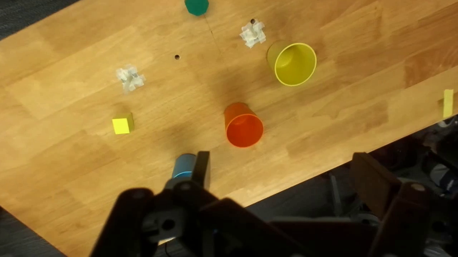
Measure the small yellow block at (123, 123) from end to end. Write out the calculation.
Real size ≈ 3.9 cm
Endpoints: (113, 125), (133, 122)
Size in the image = √((133 - 113)² + (125 - 122)²) = 20 px
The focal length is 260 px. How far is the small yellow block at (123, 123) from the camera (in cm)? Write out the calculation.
Distance from the camera = focal length × real size / size in the image = 260 × 3.9 / 20 = 50.7 cm
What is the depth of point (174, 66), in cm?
51.5
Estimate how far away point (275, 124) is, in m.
0.620
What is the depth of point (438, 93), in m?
0.651
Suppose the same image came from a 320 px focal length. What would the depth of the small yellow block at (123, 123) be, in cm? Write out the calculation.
Distance from the camera = focal length × real size / size in the image = 320 × 3.9 / 20 = 62.4 cm
